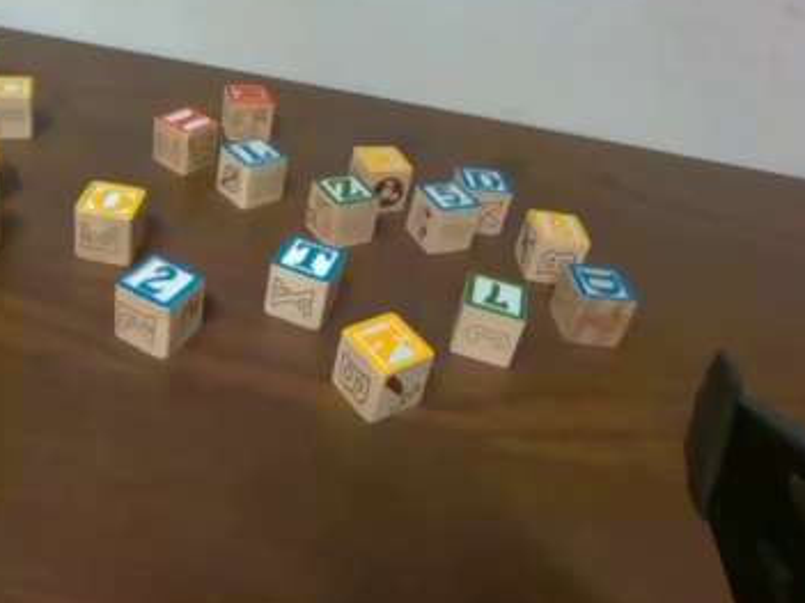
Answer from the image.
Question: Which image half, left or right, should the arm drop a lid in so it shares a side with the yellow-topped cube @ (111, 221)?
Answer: left

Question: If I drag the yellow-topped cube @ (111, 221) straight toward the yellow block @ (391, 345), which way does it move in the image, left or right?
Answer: right

